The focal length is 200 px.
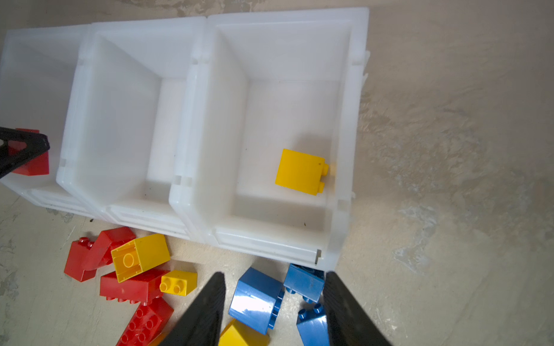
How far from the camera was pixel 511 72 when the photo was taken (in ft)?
0.591

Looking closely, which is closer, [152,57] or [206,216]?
[206,216]

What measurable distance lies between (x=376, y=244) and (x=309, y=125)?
5.03 inches

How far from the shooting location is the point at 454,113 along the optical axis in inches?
7.37

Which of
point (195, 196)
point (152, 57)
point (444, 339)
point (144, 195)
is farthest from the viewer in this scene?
point (144, 195)

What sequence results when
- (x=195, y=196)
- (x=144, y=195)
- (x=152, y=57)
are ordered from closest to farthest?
(x=195, y=196) → (x=152, y=57) → (x=144, y=195)

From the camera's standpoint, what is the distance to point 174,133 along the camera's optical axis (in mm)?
247

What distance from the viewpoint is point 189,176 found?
15.3 centimetres

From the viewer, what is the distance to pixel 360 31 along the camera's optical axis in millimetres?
133

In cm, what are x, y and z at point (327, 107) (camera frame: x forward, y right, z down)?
(20.9, 5.2, -6.3)

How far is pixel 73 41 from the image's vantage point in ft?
0.647

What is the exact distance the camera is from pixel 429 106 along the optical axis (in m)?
0.192

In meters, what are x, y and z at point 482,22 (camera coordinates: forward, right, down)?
(0.188, 0.191, -0.131)

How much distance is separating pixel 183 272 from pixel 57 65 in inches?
11.28

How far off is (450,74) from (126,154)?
340mm

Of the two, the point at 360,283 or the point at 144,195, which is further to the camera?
the point at 144,195

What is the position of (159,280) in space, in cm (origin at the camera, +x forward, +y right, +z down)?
(22.4, -13.1, 11.2)

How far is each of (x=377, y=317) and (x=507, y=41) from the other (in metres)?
0.264

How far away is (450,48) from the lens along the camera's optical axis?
192 mm

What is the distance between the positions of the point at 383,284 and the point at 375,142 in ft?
0.413

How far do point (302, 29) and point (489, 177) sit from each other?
7.81 inches

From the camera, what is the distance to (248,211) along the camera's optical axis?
0.219m

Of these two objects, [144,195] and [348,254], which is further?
[144,195]
